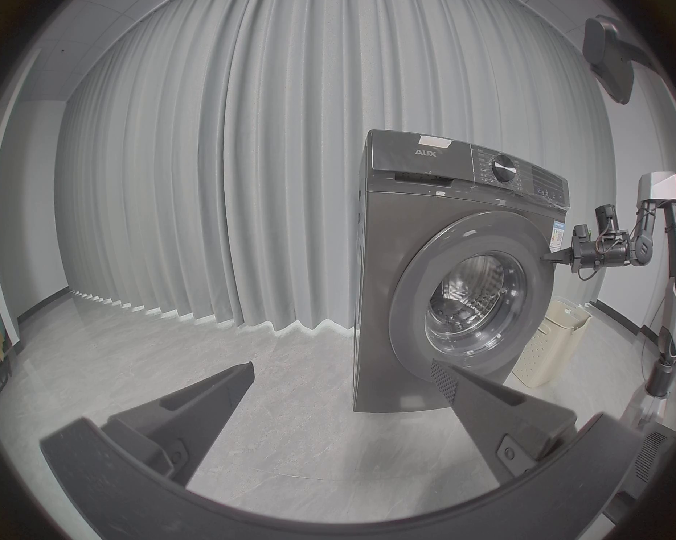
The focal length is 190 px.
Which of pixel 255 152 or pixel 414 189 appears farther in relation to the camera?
pixel 255 152

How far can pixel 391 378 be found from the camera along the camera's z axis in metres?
0.498

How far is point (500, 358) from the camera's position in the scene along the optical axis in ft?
1.518

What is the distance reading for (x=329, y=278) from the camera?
983mm

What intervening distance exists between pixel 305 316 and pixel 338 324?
19.7 centimetres

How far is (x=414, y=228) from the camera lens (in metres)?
0.359

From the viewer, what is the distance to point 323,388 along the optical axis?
68.9 centimetres

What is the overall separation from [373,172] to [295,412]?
0.783 m

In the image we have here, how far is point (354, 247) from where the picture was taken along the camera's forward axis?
0.868 m

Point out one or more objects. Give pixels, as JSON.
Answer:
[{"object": "laundry basket", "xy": [553, 343]}]

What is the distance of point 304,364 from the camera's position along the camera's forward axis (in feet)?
2.671

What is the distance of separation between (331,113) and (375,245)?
2.430 feet

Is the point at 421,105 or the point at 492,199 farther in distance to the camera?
the point at 421,105

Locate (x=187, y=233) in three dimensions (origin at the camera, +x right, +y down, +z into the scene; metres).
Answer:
(-0.865, -0.207, 0.892)

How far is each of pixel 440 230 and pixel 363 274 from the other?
18.8cm

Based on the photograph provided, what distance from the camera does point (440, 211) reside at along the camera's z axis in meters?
0.342

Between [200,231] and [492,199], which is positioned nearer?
[492,199]

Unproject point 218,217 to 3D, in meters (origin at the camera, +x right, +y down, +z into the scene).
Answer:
(-0.584, -0.258, 0.807)
